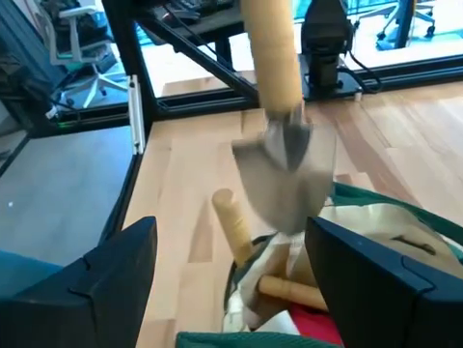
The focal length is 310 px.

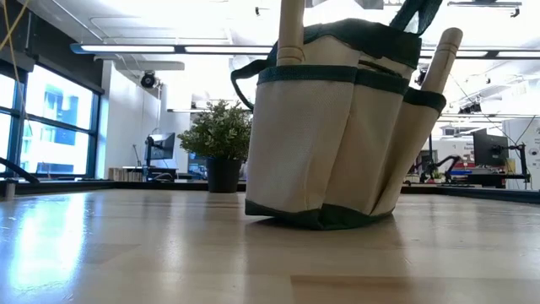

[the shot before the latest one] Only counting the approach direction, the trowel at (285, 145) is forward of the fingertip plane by 1.1 inches.
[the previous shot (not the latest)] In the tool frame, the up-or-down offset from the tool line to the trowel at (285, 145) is 0.8 inches up.
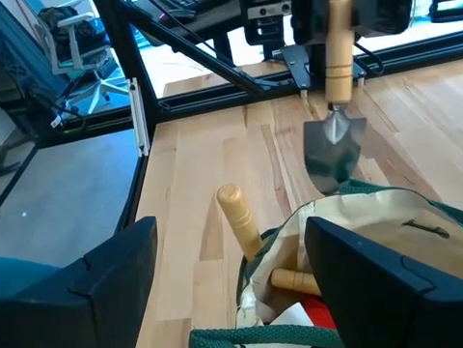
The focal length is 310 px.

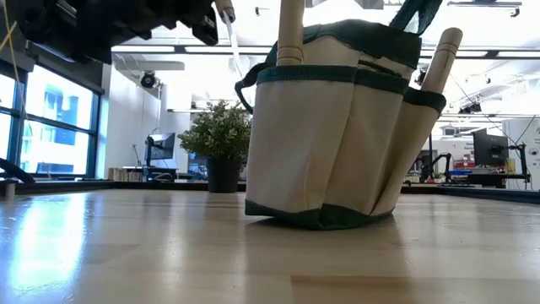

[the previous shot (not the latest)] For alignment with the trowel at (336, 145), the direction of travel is right.
